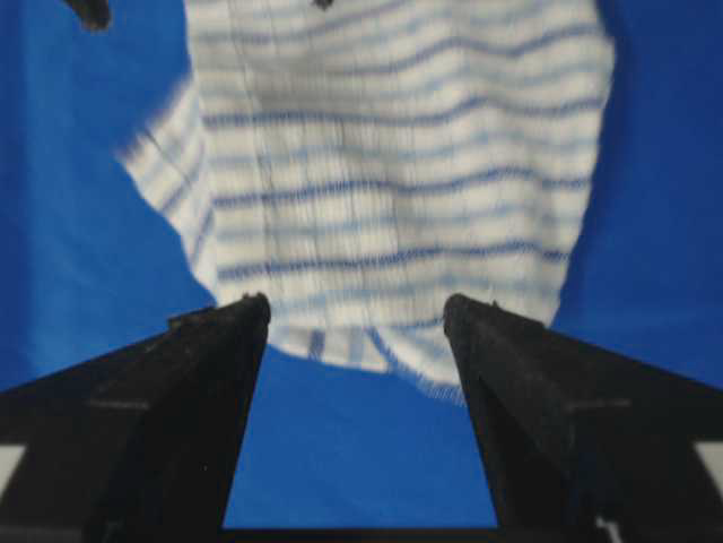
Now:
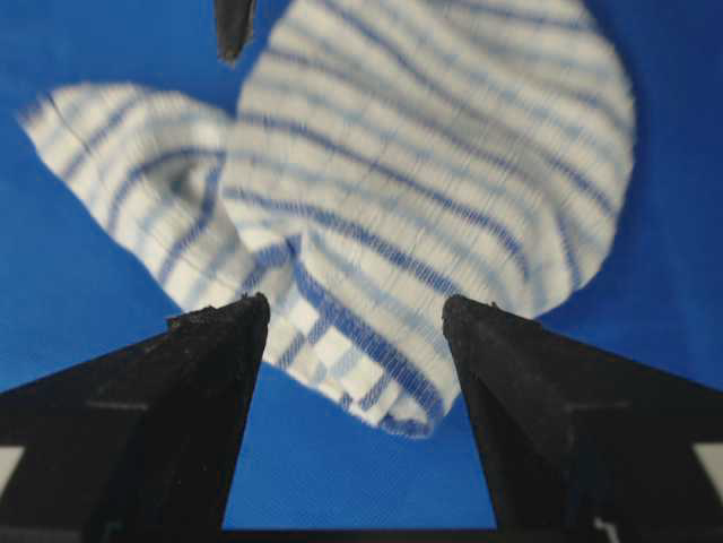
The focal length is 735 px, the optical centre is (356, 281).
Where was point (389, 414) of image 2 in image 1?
hidden
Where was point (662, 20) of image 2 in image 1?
out of view
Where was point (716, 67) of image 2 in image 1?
out of view
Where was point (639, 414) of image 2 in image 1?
on the gripper
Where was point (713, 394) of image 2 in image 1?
on the gripper
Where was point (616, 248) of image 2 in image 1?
out of view
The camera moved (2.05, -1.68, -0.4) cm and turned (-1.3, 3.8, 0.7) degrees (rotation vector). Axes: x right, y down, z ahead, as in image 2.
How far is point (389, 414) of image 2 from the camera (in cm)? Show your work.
Match in image 1: hidden, so can't triangulate
Depth by eye ≈ 24.4 cm
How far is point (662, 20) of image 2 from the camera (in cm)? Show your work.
Match in image 1: out of view, so can't triangulate
Depth by eye ≈ 30.3 cm
